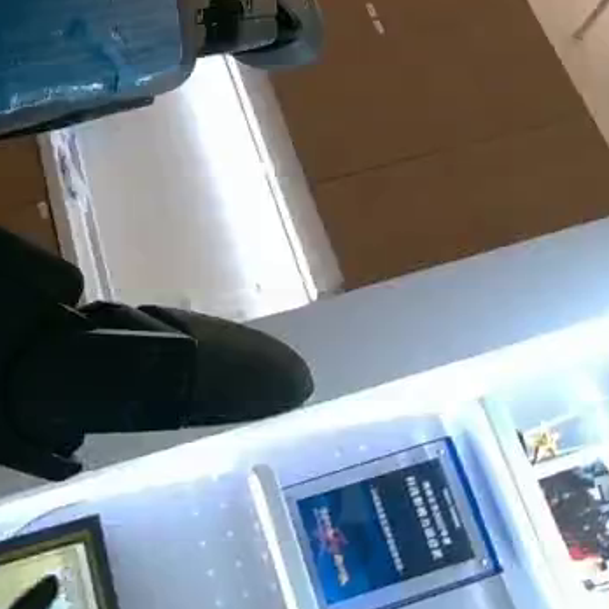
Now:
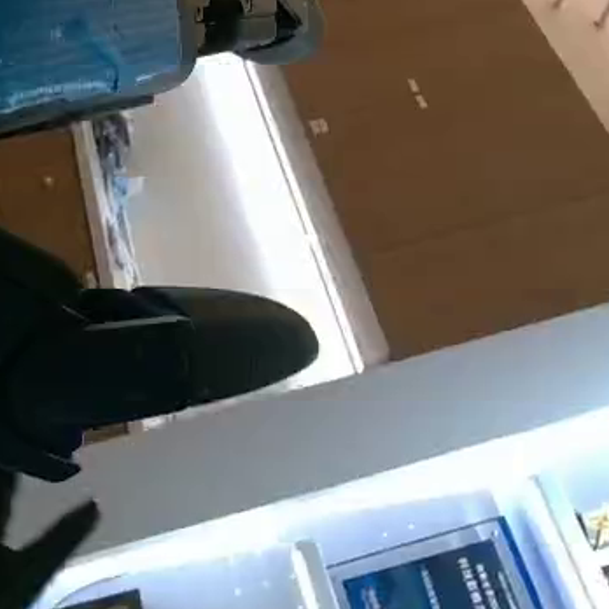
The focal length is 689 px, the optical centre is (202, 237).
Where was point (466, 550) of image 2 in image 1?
[413, 469]
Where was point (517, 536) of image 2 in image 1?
[461, 454]
